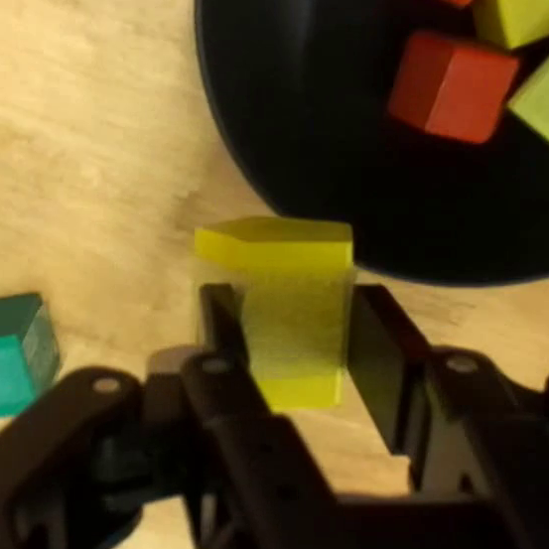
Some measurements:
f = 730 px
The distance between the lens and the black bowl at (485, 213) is 24.8 centimeters.
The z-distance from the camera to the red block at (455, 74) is 22.8 centimeters.
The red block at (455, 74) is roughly 3.6 centimeters across.
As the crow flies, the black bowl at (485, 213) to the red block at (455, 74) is 5.0 centimeters.
